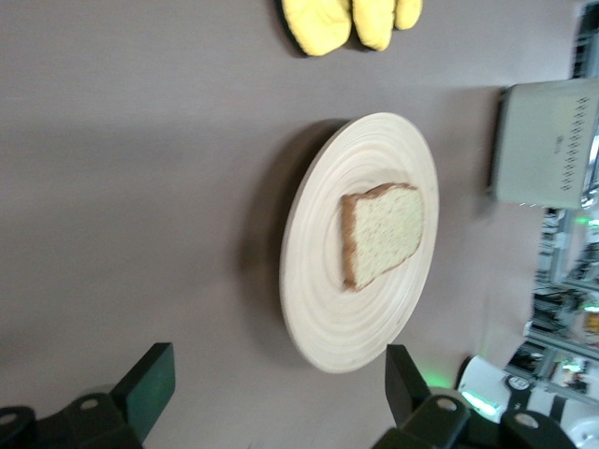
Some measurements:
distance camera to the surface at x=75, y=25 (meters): 0.215
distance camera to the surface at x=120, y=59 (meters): 0.235
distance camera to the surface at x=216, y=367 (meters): 0.337
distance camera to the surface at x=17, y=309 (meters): 0.218
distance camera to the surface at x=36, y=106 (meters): 0.209
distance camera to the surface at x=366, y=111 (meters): 0.434
